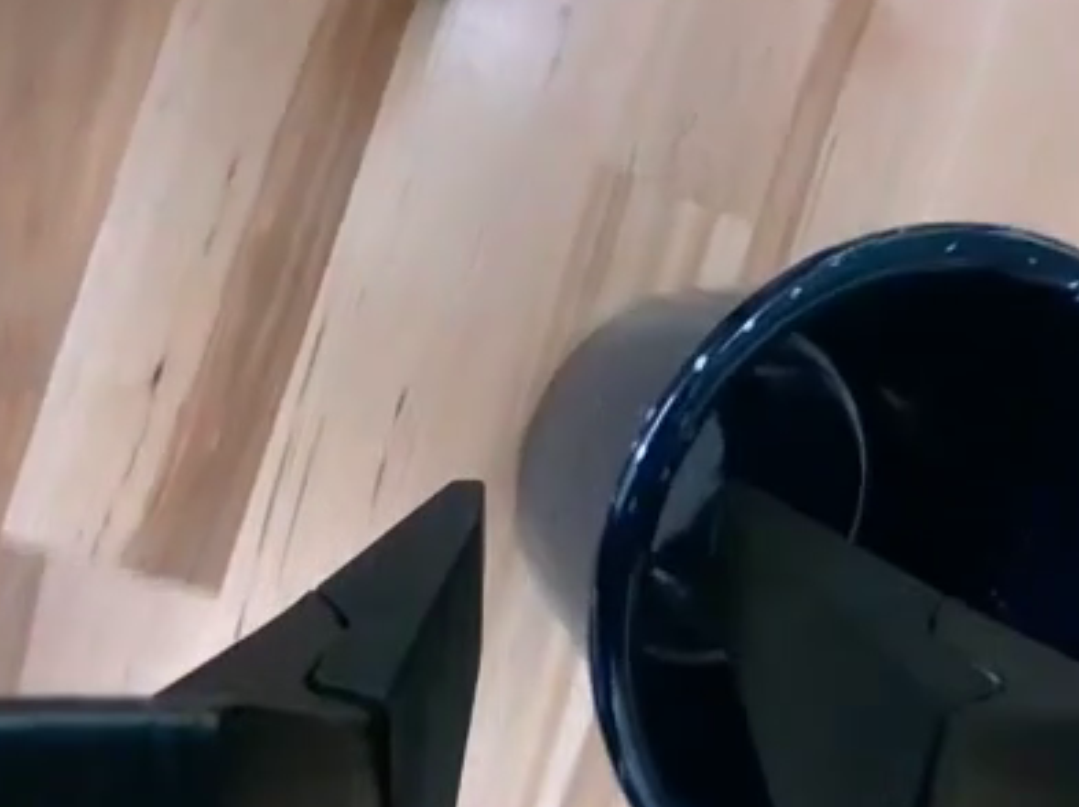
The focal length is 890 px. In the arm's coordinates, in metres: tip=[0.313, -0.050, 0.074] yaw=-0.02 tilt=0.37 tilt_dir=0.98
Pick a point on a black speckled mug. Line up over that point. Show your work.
Black speckled mug: at (951, 388)
Spot straight below the gripper: (615, 527)
Offset right in the image ≈ 0.076 m
Offset up in the image ≈ 0.015 m
Image right, in the arm's axes = (cos(yaw), sin(yaw)) = (cos(-0.02), sin(-0.02)) = (1.000, -0.020)
Image up, in the arm's axes = (-sin(yaw), cos(yaw)) = (0.020, 1.000)
Move = offset right × image right + offset up × image up = 0.076 × (1.000, -0.020) + 0.015 × (0.020, 1.000) = (0.076, 0.013) m
New position = tip + move = (0.313, -0.050) + (0.076, 0.013) = (0.389, -0.037) m
Length of the move = √(0.076² + 0.013²) = 0.077 m
Lined up before moving (within 0.02 m)? 0.077 ≥ 0.02, so no
